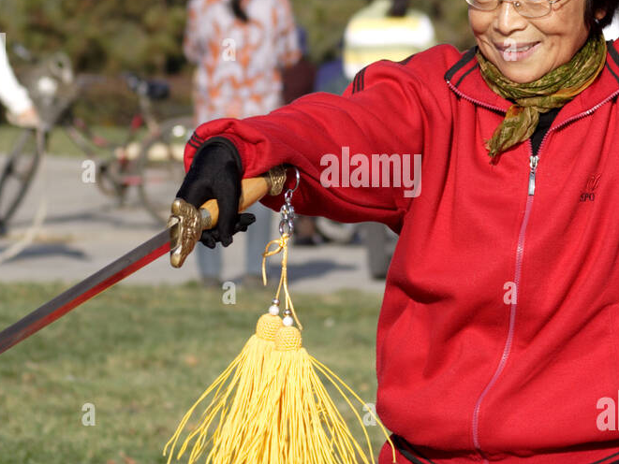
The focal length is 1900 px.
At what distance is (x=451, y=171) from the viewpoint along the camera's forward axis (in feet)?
11.0

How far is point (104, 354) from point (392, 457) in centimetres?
566

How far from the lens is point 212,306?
35.8 feet

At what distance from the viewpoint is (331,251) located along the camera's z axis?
558 inches

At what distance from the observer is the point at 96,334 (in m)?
9.66

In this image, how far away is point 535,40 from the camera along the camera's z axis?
328 cm

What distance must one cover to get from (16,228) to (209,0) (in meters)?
3.58

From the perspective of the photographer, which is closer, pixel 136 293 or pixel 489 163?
pixel 489 163

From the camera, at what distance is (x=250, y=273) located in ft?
39.9

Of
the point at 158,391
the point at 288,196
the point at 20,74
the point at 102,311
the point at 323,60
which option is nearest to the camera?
the point at 288,196

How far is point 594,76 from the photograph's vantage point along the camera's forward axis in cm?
331

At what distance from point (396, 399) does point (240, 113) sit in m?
8.52

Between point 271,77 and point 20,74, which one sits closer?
point 271,77

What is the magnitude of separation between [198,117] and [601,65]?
934cm

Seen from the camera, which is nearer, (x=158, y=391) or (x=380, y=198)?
(x=380, y=198)

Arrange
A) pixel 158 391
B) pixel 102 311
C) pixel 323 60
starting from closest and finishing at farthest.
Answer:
1. pixel 158 391
2. pixel 102 311
3. pixel 323 60

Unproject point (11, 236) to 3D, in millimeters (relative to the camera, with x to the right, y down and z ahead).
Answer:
(-2199, 31, 14141)

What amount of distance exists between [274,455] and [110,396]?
4.92 meters

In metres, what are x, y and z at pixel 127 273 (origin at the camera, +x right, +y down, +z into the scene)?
(-0.29, 0.07, 3.01)

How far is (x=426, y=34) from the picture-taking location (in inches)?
487

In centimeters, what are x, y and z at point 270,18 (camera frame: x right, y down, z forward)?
(-24, -133, 1184)

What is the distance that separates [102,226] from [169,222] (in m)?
12.4

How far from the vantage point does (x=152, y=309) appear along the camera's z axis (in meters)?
10.7
